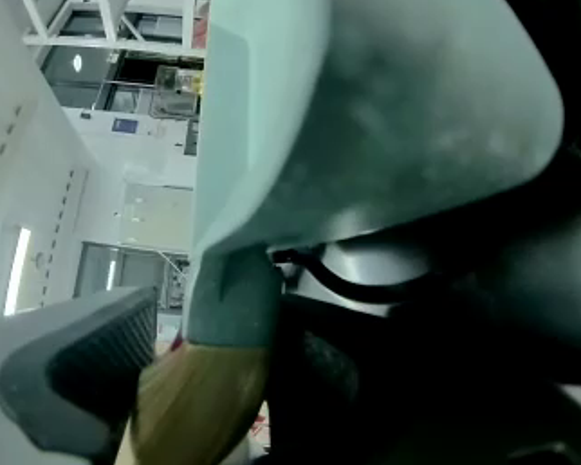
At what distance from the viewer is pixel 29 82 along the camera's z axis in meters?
1.68

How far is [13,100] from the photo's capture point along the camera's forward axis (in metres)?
1.56

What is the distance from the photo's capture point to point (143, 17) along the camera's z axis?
390.2cm

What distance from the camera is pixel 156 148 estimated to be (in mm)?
4155

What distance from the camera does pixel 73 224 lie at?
354.6 centimetres

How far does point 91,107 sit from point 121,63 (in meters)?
1.12

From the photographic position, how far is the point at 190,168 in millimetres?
4374

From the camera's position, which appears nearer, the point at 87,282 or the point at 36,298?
the point at 36,298

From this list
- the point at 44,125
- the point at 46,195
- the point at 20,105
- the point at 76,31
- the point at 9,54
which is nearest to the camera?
the point at 9,54

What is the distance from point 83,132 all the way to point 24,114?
2.18m

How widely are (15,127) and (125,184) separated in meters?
2.28

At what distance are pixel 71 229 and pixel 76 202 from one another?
0.46 m

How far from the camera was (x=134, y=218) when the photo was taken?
159.00 inches

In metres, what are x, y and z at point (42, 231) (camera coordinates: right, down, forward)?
(-3.258, 0.172, 2.756)

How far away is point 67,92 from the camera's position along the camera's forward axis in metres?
3.54

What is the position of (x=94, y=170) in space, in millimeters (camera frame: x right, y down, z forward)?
(-3264, -937, 3746)

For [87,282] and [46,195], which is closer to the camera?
[46,195]

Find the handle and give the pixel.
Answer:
[184, 426]
